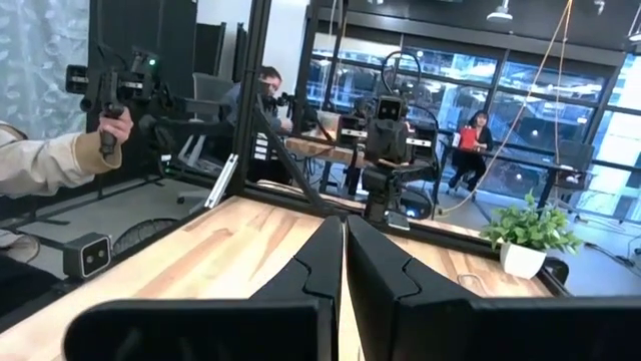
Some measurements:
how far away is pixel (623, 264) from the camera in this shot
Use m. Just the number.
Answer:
3.31
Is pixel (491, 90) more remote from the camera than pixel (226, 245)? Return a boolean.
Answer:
true
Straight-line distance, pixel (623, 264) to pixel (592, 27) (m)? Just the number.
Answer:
2.64
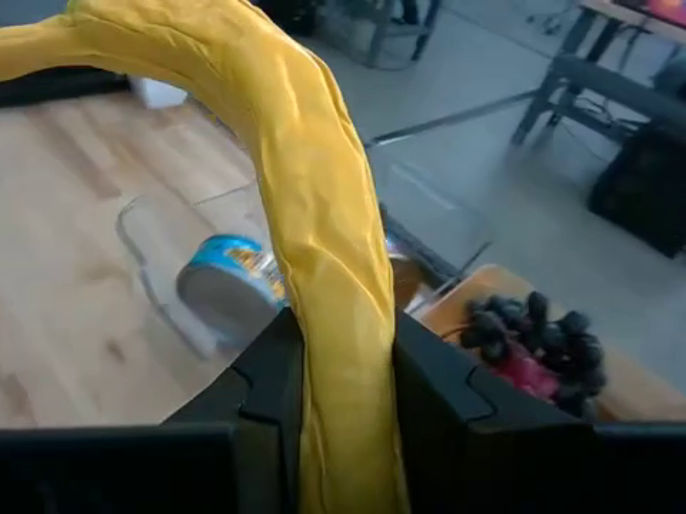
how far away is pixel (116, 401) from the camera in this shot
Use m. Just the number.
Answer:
0.30
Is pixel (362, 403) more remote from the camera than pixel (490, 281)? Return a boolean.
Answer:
false
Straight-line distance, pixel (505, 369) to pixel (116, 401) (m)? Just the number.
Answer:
0.28
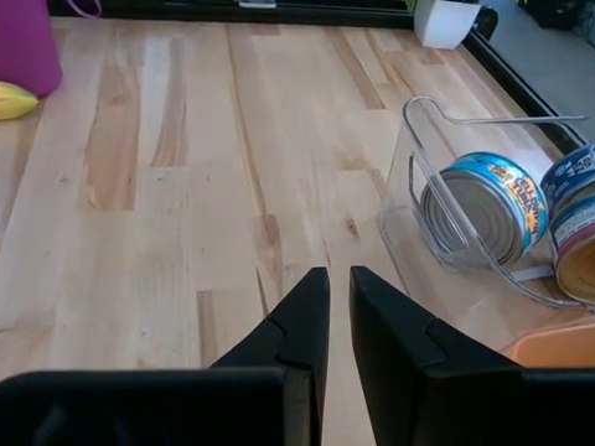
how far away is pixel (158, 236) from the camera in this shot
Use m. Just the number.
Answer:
0.31
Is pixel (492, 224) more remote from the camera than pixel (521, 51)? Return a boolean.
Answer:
false
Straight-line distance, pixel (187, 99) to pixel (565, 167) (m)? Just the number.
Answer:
0.36
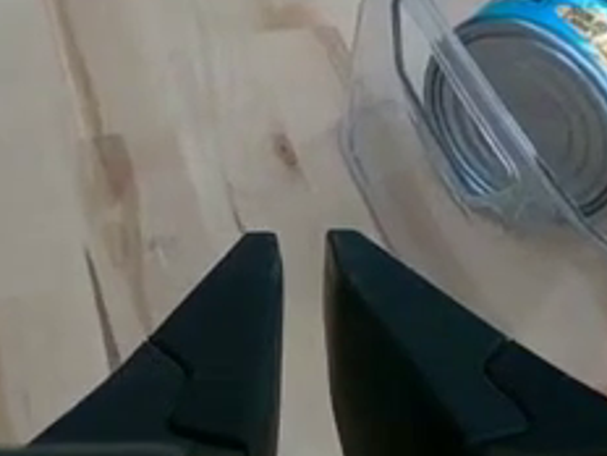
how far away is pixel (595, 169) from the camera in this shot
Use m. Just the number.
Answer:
0.29
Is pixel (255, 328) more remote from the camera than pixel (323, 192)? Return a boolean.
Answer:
false
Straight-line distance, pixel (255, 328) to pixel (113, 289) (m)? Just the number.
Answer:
0.22
